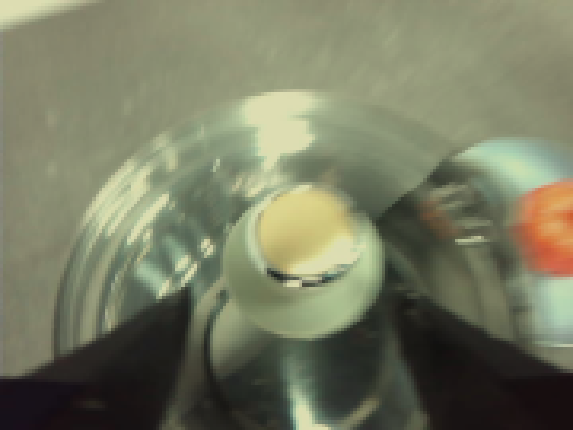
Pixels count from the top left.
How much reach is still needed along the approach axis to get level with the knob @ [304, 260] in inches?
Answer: 1.5 inches.
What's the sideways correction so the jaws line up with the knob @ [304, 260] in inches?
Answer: 0.2 inches right.
